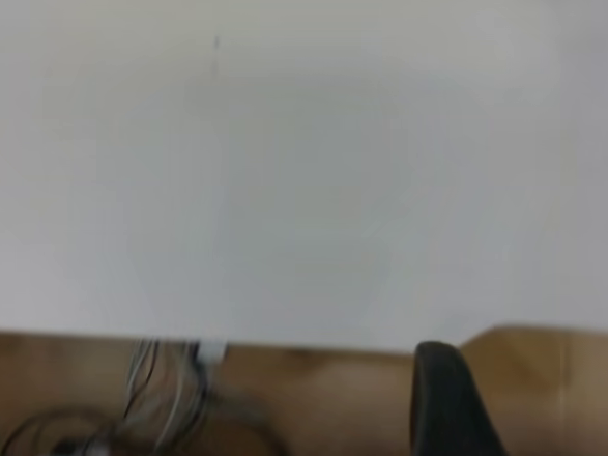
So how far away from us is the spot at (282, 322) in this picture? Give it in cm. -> 48.0
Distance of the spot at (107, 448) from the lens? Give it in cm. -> 145.9
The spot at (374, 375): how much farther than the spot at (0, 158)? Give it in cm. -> 97.4
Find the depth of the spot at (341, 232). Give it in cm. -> 49.5
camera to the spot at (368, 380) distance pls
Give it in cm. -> 148.3
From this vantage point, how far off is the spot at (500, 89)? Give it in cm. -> 51.7
